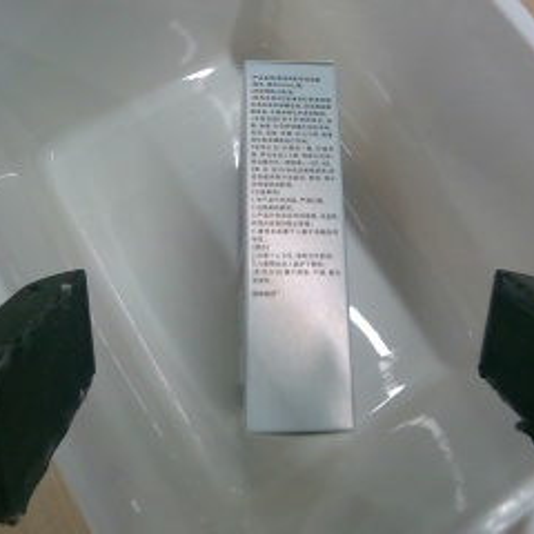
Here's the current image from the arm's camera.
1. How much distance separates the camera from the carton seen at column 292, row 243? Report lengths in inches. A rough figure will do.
7
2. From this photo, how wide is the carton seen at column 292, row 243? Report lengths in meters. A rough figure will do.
0.04
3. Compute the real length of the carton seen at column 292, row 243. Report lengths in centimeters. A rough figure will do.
13
